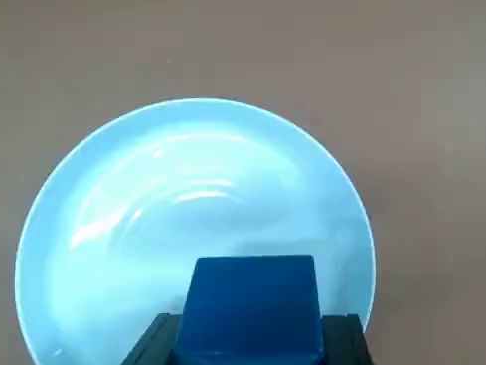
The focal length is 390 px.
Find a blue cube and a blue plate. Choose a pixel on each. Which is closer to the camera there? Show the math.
Blue cube: at (252, 322), depth ≈ 12.3 cm
Blue plate: at (159, 215), depth ≈ 21.3 cm
Compare the depths: 12.3 < 21.3
Closer to the camera: blue cube
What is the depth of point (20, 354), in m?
0.201
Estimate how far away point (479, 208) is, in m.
0.261
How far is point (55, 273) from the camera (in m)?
0.197
